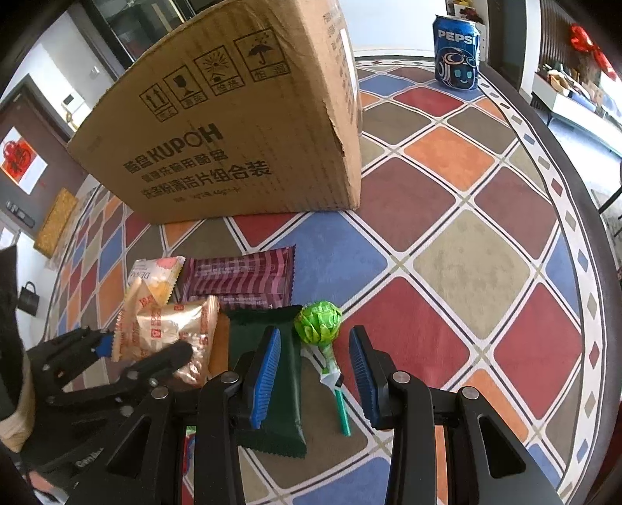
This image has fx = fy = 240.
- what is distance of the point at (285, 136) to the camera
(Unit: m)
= 0.106
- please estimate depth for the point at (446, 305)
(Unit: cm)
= 12.3
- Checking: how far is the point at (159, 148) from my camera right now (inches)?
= 4.5
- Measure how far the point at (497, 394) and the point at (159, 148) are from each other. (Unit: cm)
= 25.1
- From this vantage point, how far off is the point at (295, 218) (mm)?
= 177
